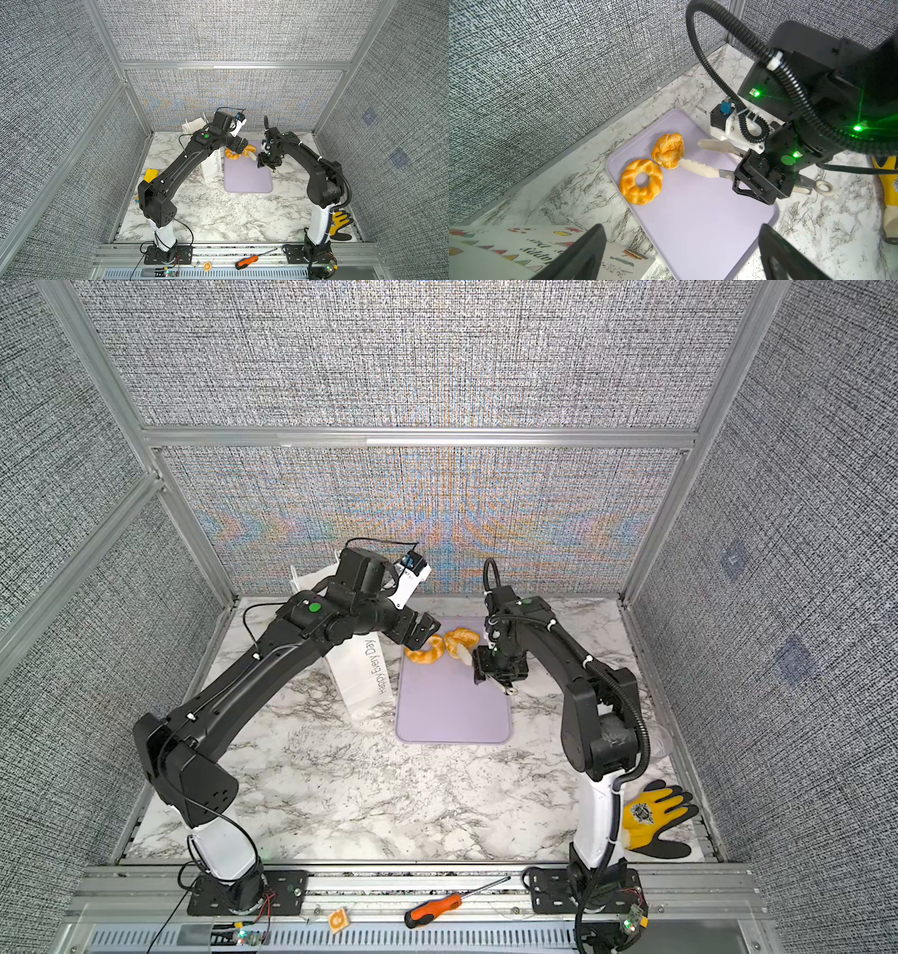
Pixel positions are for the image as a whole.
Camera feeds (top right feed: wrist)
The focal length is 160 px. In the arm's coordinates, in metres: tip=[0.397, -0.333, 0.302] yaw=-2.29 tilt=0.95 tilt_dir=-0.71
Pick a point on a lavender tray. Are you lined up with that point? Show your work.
Lavender tray: at (704, 218)
Where the gripper would land if lowered vertically: (679, 232)
Error right in the picture ~ 0.057 m
Error up in the picture ~ 0.025 m
Picture right, in the arm's axes = (cos(yaw), sin(yaw)) = (cos(-2.29), sin(-2.29)) = (-0.659, -0.752)
Picture up, in the arm's axes = (-sin(yaw), cos(yaw)) = (0.752, -0.659)
Move = error right * picture right + error up * picture up = 0.057 * (-0.659, -0.752) + 0.025 * (0.752, -0.659) = (-0.019, -0.059) m
Target = tip + move = (0.397, -0.333) + (-0.019, -0.059) = (0.378, -0.392) m
Distance to move = sqrt((-0.019)**2 + (-0.059)**2) = 0.062 m
Lined up (within 0.02 m)? 0.062 >= 0.02, so no
